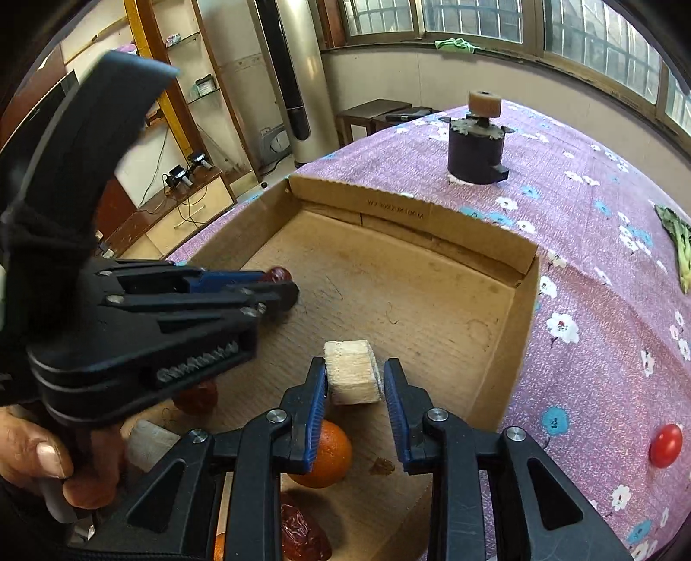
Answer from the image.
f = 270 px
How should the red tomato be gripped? Gently, so it doesn't get squashed
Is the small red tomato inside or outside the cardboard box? Outside
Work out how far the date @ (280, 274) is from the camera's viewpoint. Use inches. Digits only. 6.3
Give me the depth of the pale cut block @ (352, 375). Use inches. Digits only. 4.2
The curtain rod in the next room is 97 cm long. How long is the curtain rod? The curtain rod is 97 cm long.
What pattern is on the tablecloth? White and blue flowers on purple
